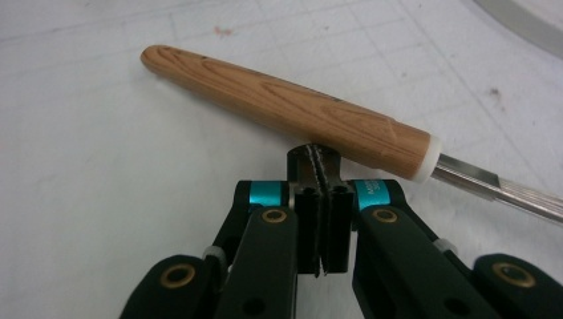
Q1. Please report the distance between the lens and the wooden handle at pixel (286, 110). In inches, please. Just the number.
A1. 4.1

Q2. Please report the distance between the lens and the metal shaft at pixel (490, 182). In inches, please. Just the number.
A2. 4.2

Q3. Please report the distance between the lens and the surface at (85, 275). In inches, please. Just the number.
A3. 3.8

